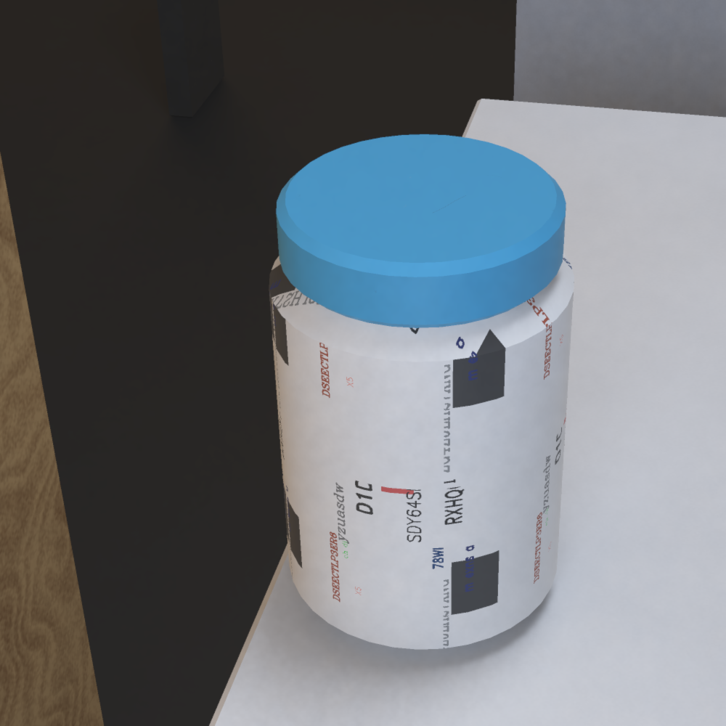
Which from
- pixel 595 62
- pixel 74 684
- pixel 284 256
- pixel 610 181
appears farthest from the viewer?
pixel 74 684

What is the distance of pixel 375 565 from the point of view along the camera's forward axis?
1.087ft

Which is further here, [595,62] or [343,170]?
[595,62]

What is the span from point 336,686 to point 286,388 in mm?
71

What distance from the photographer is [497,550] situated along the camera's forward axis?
0.331 m

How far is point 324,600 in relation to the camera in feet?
1.141

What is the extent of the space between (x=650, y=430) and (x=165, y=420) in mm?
1439

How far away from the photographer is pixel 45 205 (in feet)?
7.495

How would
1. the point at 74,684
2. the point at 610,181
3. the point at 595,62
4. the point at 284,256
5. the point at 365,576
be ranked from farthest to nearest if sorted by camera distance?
the point at 74,684, the point at 595,62, the point at 610,181, the point at 365,576, the point at 284,256

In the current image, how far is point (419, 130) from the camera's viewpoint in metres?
2.465

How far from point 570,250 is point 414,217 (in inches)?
8.04

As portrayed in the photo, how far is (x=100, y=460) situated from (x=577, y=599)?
4.732 feet

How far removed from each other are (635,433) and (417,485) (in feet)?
0.396

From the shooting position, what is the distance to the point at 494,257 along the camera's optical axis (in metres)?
0.293

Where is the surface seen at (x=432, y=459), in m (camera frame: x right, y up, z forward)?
(0.014, -0.020, 0.312)

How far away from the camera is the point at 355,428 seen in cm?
31.2

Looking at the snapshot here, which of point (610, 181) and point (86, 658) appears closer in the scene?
point (610, 181)

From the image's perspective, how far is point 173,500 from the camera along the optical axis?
1695 mm

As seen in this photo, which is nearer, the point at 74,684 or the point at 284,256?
the point at 284,256

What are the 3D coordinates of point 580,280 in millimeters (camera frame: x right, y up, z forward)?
(70, 27, 485)

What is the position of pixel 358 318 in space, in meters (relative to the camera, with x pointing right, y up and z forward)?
(-0.001, 0.009, 0.300)

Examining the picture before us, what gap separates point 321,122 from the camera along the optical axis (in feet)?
8.203

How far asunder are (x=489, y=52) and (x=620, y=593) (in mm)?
2442
